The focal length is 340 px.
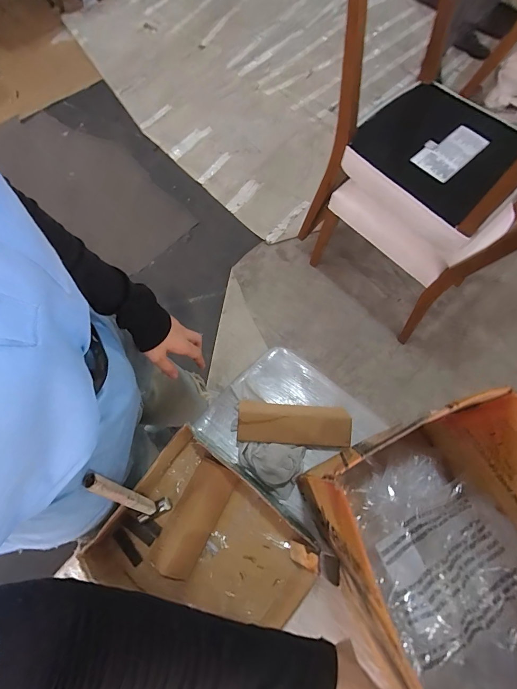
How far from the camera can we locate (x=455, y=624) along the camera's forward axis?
0.437 metres

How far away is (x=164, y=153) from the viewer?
1.854 metres

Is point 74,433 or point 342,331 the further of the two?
point 342,331

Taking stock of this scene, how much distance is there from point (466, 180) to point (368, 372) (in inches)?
30.55

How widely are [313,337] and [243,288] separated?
14.98 inches

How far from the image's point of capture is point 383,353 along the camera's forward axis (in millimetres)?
1428

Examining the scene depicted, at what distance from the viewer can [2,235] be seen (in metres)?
0.202

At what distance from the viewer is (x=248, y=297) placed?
1518 millimetres

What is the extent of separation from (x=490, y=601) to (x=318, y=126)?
2218 mm

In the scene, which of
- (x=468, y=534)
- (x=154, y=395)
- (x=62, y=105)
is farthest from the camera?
(x=62, y=105)

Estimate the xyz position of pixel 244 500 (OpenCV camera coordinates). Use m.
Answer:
(-0.021, 0.241, 0.539)

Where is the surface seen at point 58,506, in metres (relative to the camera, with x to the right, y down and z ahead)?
(-0.216, 0.174, 0.379)

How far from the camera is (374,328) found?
56.21 inches

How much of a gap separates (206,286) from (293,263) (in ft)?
1.375

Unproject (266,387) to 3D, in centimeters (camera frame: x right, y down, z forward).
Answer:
(1.5, 7.5, 61.7)

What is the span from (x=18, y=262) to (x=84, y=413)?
13.7 cm

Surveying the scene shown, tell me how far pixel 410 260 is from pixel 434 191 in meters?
0.214

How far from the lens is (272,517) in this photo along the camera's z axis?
526mm

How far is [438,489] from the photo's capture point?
0.541m

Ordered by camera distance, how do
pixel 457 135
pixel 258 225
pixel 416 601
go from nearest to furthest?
pixel 416 601
pixel 457 135
pixel 258 225

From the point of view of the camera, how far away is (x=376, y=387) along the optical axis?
145.5 centimetres

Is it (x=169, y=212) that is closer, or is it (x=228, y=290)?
(x=228, y=290)

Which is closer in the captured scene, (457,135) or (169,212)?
(457,135)
